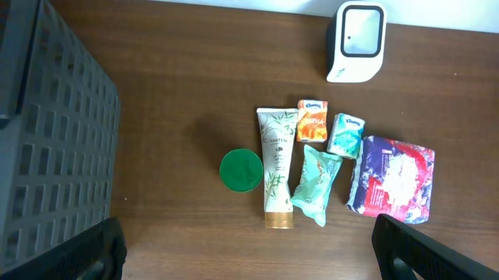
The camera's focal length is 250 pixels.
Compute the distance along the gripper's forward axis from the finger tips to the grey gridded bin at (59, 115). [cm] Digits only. 18.3
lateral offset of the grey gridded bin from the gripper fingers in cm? 20.5 to the left
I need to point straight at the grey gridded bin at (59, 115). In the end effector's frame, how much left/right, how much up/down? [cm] 20.5 to the left, 2.2 down
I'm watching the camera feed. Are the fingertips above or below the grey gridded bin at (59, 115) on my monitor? below
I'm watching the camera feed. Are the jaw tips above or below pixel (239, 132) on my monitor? below
